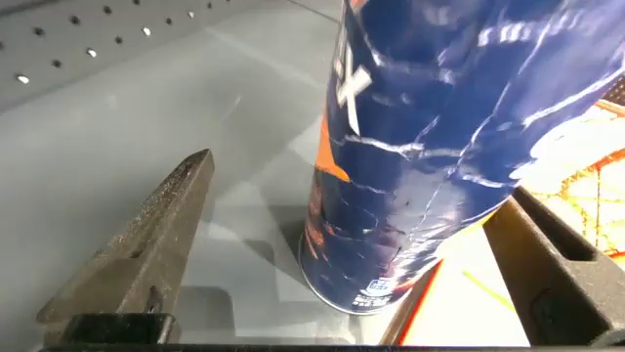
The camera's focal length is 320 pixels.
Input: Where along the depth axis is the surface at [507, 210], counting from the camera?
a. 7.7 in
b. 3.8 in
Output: b
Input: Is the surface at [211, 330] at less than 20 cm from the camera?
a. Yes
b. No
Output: a
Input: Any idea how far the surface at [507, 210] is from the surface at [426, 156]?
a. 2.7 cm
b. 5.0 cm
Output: b
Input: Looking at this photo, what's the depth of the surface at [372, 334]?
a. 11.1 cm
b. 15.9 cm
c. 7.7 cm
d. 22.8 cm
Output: b
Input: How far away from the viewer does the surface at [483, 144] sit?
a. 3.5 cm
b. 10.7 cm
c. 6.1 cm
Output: c
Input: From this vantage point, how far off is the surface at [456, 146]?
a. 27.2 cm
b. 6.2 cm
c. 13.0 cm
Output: b
